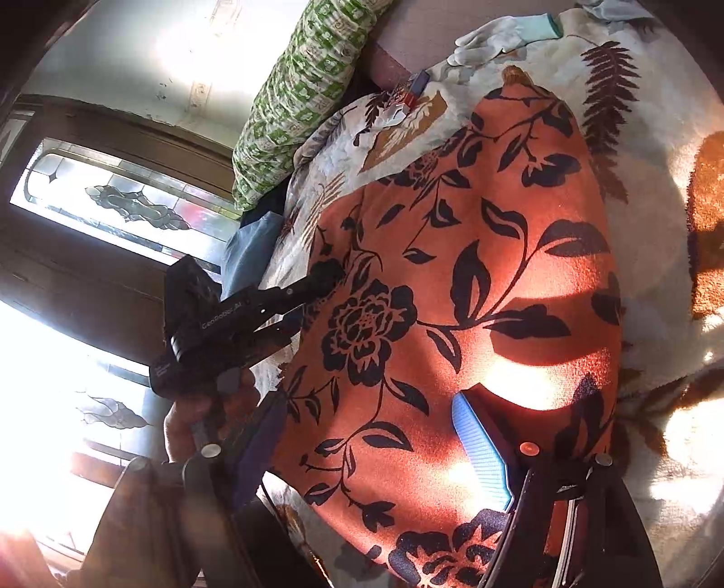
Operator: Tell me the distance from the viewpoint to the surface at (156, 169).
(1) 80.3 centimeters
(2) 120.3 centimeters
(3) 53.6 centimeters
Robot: (1)
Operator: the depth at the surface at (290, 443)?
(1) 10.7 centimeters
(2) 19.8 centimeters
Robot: (2)
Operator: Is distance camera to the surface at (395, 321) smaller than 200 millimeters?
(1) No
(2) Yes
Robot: (2)
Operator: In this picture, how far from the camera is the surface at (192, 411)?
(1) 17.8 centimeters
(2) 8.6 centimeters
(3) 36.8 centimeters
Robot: (1)
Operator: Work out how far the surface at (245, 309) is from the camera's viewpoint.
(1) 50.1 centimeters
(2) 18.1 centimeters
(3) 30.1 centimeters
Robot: (2)
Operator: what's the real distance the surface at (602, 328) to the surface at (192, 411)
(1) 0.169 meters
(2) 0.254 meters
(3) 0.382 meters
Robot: (2)
